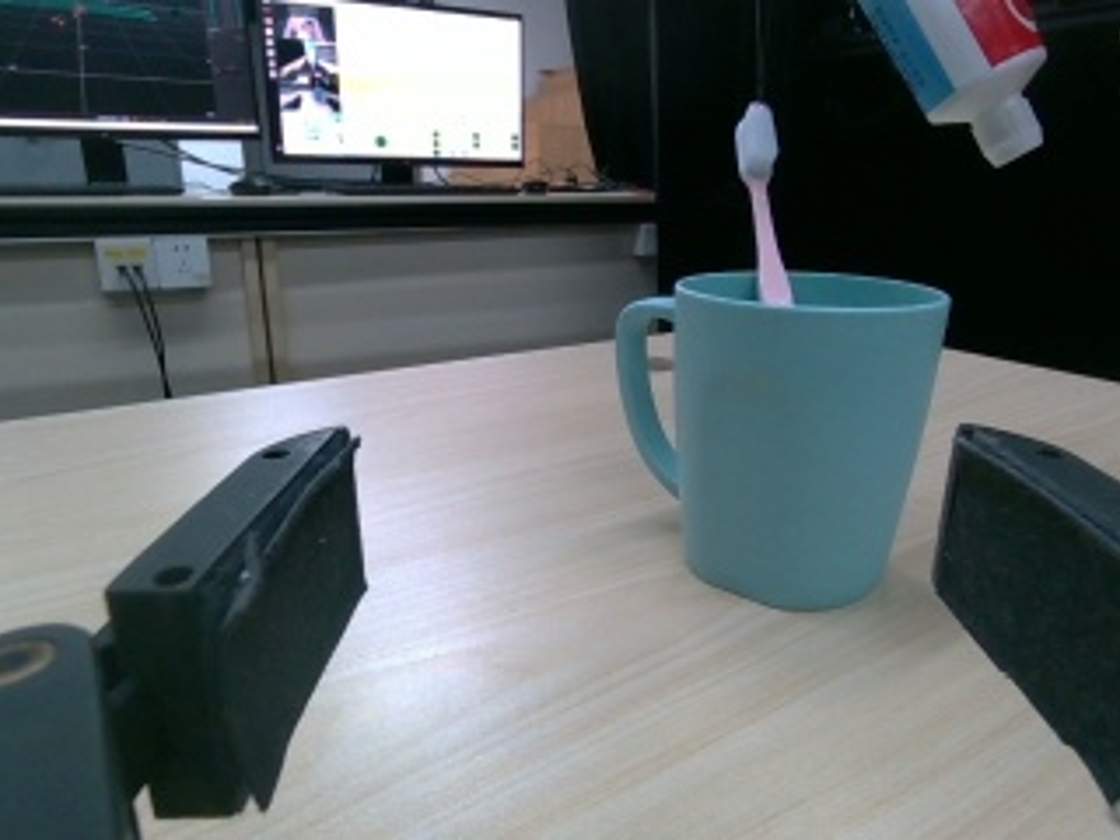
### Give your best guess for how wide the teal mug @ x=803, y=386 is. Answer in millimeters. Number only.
105

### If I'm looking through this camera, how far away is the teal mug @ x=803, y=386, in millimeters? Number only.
219

